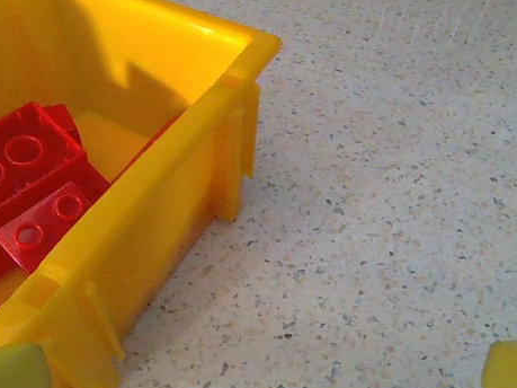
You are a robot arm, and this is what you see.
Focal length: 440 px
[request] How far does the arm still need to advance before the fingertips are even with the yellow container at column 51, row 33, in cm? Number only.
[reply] 13.8
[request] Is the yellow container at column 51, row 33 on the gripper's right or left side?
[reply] left
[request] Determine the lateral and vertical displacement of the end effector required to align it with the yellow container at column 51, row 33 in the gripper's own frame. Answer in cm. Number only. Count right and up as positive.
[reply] (-9.3, 5.3)
